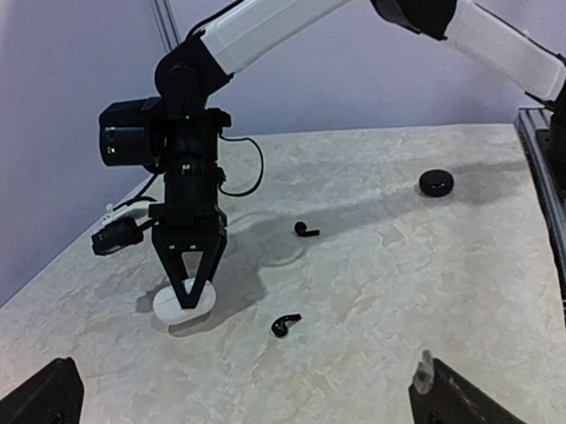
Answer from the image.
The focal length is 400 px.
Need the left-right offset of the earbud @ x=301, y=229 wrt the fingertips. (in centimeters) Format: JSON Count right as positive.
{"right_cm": 7.0}
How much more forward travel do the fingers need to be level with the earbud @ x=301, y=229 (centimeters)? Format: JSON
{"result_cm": 37.1}
